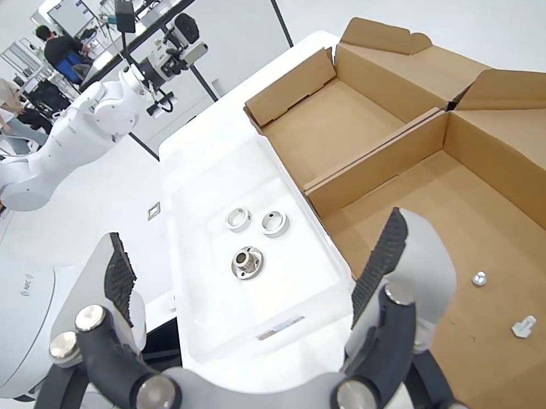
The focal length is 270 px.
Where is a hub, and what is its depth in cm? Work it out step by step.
Location: (246, 261)
Edges: (231, 263), (263, 263)
Size in the image = 263 - 231 = 32 px
Actual size ≈ 4.9 cm
Depth = focal length * actual size / size in the image = 270 * 4.9 / 32 = 41.3 cm
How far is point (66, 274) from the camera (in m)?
0.46
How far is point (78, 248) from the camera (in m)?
2.23
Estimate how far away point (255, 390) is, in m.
0.33
